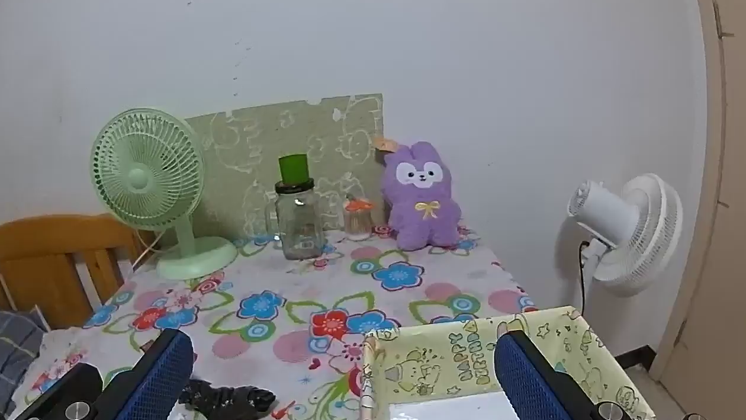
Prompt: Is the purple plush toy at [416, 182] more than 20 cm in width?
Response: Nope

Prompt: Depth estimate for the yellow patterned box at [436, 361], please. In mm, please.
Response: 294

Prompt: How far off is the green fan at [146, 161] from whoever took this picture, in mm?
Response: 514

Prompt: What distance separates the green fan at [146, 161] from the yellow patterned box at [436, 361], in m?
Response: 0.502

